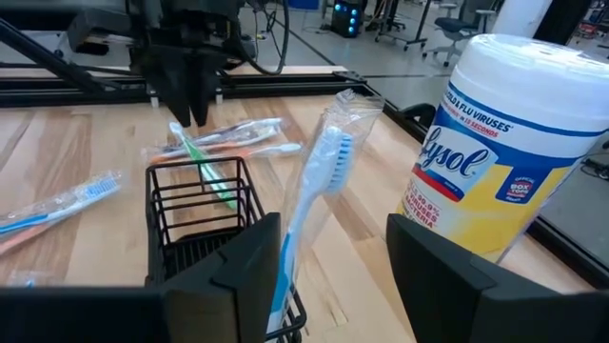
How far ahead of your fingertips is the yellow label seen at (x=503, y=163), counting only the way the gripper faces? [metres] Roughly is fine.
Around 0.10m to go.

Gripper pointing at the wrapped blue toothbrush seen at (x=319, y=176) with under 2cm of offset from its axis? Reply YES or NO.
YES

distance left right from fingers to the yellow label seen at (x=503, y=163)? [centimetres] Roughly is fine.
About 13cm right, I think.

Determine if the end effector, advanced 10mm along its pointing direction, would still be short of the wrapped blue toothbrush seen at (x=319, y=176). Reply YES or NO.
YES

